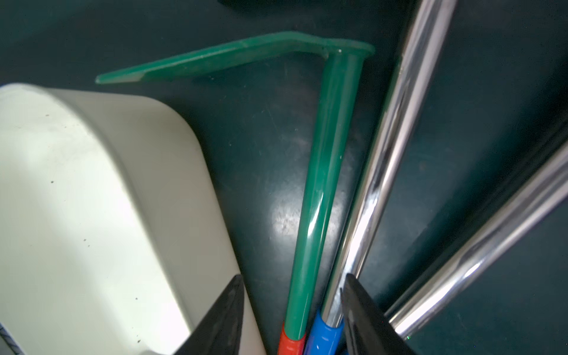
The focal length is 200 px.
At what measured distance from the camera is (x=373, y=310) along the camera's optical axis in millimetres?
72

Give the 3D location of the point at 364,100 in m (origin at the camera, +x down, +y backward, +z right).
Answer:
(-0.047, -0.133, 0.052)

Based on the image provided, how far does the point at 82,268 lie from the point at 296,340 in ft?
0.924

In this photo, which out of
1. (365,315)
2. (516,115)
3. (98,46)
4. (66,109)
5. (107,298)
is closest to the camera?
(365,315)

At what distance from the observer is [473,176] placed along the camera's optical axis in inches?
5.16

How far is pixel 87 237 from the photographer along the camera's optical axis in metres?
0.258

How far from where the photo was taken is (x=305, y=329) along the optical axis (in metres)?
0.192

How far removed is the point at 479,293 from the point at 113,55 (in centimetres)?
35.0

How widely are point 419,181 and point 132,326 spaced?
419 mm

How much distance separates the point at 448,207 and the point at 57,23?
0.351 metres

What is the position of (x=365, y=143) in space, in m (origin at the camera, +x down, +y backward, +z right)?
(-0.021, -0.142, 0.056)

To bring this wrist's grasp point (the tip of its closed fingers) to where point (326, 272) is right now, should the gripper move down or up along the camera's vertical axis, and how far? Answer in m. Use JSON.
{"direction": "down", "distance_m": 0.034}

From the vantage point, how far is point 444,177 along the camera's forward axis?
13.6 cm

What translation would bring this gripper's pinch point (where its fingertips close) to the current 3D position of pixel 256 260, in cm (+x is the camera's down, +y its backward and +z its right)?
(3.1, -10.8, -3.1)

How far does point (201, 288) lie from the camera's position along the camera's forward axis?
0.142m

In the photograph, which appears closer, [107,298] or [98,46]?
[98,46]

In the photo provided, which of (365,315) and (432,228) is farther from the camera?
(432,228)

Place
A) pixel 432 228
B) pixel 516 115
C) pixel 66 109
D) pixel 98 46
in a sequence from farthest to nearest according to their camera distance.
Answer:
pixel 98 46, pixel 432 228, pixel 516 115, pixel 66 109

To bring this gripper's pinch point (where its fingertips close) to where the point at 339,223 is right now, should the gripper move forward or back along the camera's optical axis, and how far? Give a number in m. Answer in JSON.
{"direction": "forward", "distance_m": 0.071}

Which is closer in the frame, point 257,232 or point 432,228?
point 432,228

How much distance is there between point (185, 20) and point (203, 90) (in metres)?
0.045

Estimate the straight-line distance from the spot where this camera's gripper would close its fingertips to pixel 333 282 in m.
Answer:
0.087

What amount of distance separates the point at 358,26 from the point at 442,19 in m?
0.044

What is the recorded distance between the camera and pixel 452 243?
5.60 inches

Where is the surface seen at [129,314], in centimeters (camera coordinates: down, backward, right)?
(19.0, -29.2, -23.2)

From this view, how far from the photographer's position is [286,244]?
0.187 metres

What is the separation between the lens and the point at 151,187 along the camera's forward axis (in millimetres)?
114
